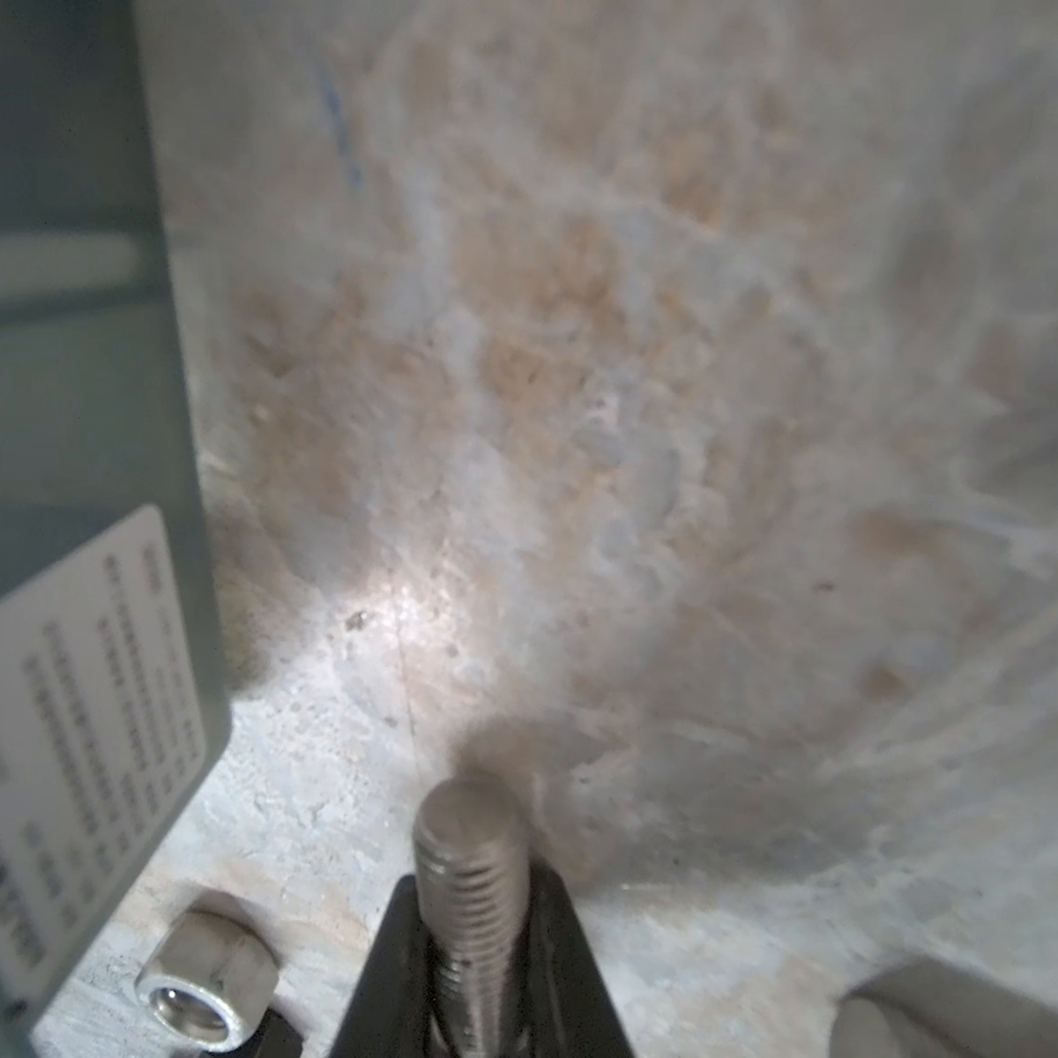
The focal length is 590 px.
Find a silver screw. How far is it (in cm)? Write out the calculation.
Position in the image: (472, 912)
Endpoints: (422, 918), (526, 916)
Size in the image = √((526 − 422)² + (918 − 916)²) = 104 px
Actual size ≈ 1.4 cm
Distance from the camera = focal length × actual size / size in the image = 590 × 1.4 / 104 = 7.9 cm
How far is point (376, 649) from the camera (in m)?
0.081
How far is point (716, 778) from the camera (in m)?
0.078
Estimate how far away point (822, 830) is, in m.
0.078
